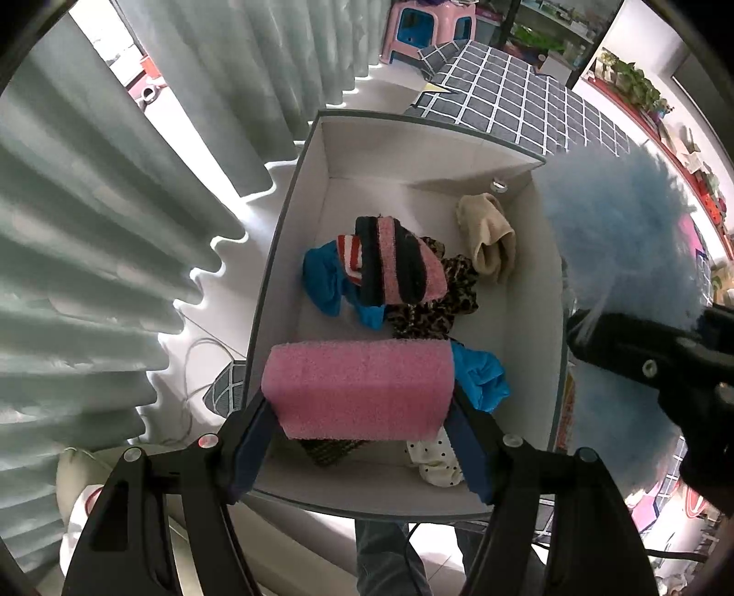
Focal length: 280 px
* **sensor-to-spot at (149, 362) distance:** 66.7 centimetres
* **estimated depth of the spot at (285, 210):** 16.3 centimetres
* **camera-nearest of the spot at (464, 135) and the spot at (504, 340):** The spot at (464, 135)
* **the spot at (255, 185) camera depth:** 81.6 centimetres
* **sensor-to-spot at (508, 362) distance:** 22.5 centimetres
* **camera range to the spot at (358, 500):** 14.8 centimetres
